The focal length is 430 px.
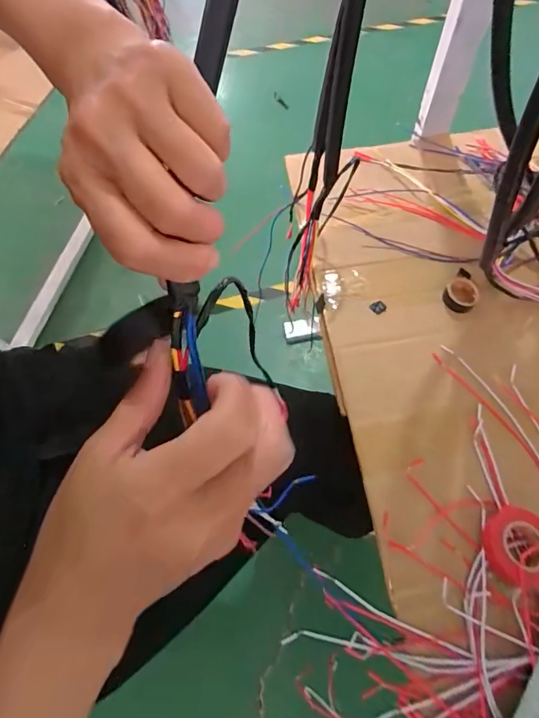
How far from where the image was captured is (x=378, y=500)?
42.0 centimetres

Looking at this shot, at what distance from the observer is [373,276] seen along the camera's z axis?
50.4cm

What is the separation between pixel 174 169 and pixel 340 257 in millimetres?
377

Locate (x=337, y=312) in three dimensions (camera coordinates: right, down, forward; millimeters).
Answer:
(80, -59, 499)

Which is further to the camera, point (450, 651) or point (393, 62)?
point (393, 62)

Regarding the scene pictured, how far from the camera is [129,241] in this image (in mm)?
165

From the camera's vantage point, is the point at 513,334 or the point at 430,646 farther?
the point at 513,334

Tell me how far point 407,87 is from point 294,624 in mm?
1894

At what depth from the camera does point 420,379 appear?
1.518ft

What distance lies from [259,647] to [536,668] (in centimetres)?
67.2

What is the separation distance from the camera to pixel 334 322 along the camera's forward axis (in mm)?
495

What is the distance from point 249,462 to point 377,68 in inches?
79.28

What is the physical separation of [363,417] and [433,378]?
0.089 m

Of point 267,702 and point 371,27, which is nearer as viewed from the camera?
point 267,702

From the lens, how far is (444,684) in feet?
1.219

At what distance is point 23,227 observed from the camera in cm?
107.6

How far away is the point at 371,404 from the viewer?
456 millimetres

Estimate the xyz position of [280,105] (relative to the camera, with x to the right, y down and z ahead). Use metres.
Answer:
(0.042, -0.974, 1.495)

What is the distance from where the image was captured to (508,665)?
370mm

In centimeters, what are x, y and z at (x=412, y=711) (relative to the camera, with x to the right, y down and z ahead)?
(10.8, 25.5, 36.9)

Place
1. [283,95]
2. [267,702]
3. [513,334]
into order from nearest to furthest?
1. [513,334]
2. [267,702]
3. [283,95]

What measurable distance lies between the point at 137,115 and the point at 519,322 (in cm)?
46.3

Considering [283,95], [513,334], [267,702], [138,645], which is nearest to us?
[513,334]
